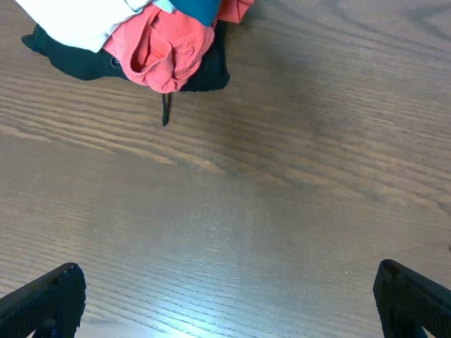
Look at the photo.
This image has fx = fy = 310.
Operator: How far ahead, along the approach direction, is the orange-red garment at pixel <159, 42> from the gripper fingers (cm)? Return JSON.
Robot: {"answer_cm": 23.9}
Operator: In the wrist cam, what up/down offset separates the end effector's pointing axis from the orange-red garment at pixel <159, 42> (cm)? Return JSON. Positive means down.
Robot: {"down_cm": -5.3}
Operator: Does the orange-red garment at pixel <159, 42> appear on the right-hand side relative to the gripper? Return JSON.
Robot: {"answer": false}
